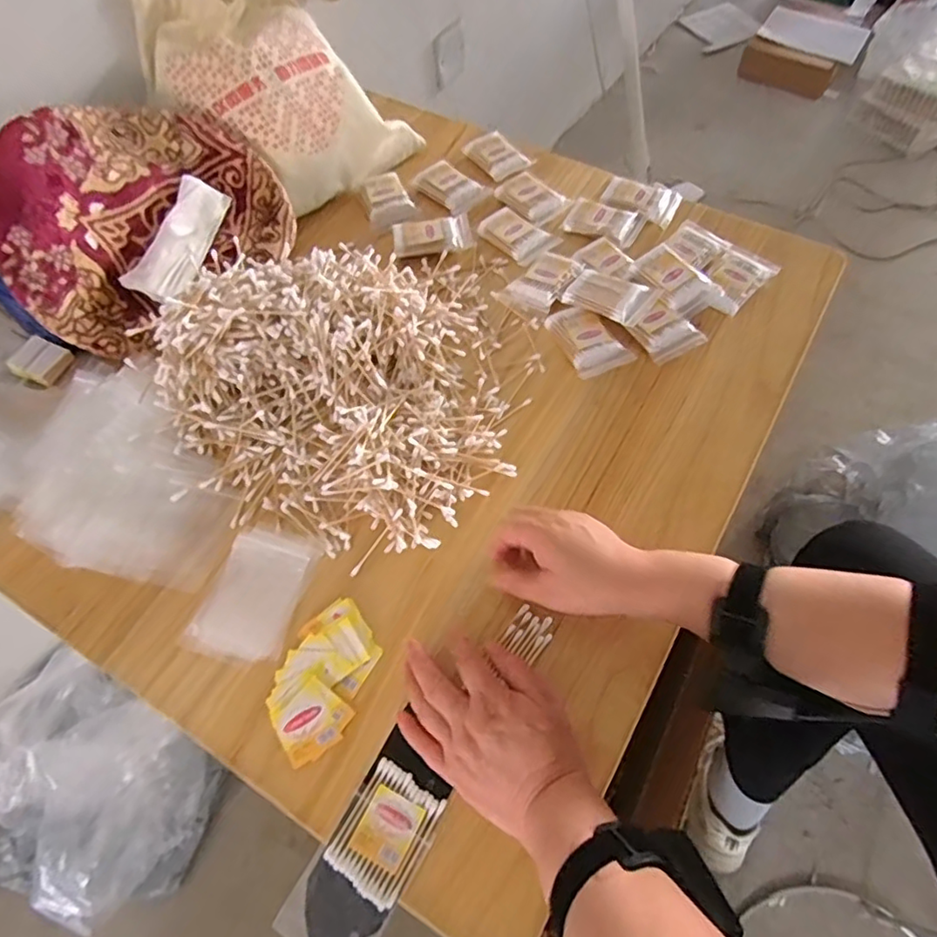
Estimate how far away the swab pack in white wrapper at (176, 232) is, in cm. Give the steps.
Edges: (213, 188), (147, 296)
Physical span ≈ 13.5 cm
Apparent span = sqrt((213 - 147)^2 + (296 - 188)^2) = 127 px
Focal length ≈ 600 px
Distance = focal length * physical span / apparent span = 600 * 13.5 / 127 = 63.8 cm
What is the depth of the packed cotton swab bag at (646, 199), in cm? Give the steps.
Edges: (607, 184), (675, 215)
Physical span ≈ 9.4 cm
Apparent span = sqrt((675 - 607)^2 + (215 - 184)^2) = 75 px
Distance = focal length * physical span / apparent span = 600 * 9.4 / 75 = 75.2 cm
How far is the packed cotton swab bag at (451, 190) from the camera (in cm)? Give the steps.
Edges: (423, 170), (475, 205)
Physical span ≈ 8.1 cm
Apparent span = sqrt((475 - 423)^2 + (205 - 170)^2) = 63 px
Distance = focal length * physical span / apparent span = 600 * 8.1 / 63 = 77.1 cm
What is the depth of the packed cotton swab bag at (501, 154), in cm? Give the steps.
Edges: (475, 138), (516, 174)
Physical span ≈ 7.3 cm
Apparent span = sqrt((516 - 475)^2 + (174 - 138)^2) = 55 px
Distance = focal length * physical span / apparent span = 600 * 7.3 / 55 = 79.6 cm
